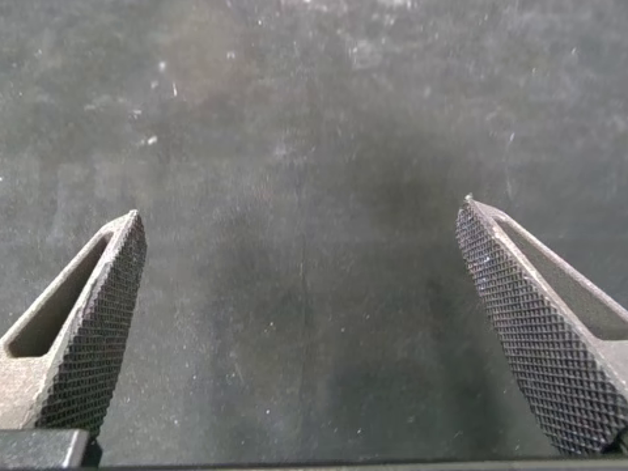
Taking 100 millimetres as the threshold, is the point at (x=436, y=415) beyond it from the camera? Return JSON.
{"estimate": true}
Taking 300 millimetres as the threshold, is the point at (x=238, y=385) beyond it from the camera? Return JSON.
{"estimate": false}
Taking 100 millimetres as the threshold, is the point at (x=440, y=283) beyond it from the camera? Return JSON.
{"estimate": true}
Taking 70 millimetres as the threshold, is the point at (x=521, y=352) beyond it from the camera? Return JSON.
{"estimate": true}
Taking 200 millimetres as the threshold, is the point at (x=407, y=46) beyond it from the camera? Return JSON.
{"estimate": true}
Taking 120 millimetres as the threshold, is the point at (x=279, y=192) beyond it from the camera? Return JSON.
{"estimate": true}
